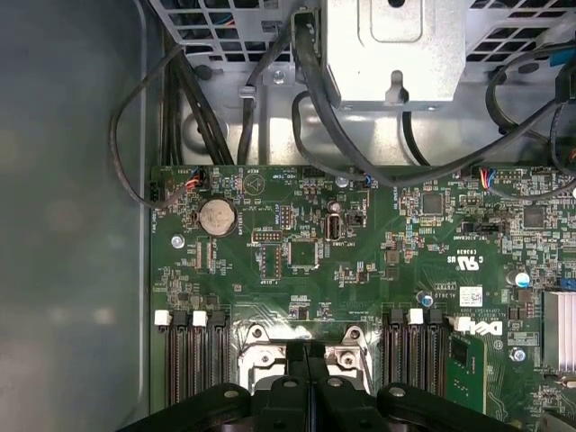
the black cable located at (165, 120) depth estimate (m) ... 0.22
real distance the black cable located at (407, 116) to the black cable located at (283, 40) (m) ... 0.08
